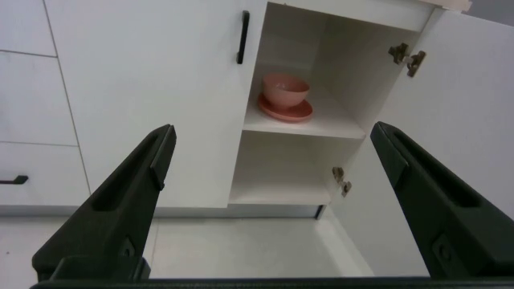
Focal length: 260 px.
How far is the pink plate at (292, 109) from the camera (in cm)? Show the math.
Real span ~ 15.2 cm
Opposite edges: (258, 104), (311, 113)
Span in pixels = sqrt((311 - 258)**2 + (113 - 104)**2) = 54 px
Distance = focal length * real span / span in pixels = 260 * 15.2 / 54 = 73.2 cm
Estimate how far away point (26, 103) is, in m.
0.537
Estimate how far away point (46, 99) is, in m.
0.536
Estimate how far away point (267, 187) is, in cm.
88.1
